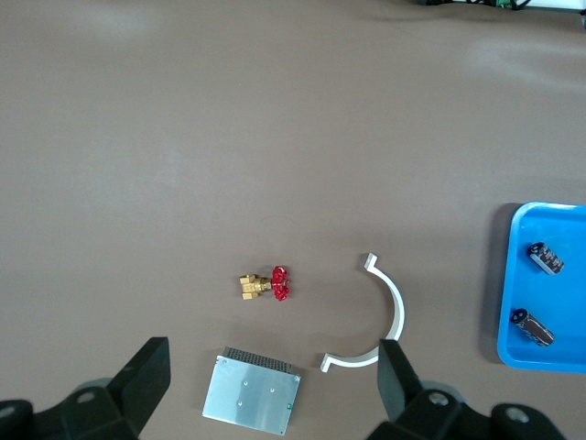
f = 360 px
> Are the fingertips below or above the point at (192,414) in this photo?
above
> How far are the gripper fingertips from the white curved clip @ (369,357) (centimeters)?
approximately 43.5 centimeters
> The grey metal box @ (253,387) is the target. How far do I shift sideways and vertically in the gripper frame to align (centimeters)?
left 5.5 centimeters, down 21.5 centimeters
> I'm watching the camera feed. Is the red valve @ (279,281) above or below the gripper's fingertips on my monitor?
above
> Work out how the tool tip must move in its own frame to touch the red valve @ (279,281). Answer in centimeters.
left 1.4 centimeters, down 5.4 centimeters, forward 35.3 centimeters
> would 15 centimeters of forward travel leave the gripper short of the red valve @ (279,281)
yes
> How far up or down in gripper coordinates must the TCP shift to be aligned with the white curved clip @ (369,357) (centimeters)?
down 18.1 centimeters
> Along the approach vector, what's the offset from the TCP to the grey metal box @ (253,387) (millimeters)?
approximately 349 millimeters
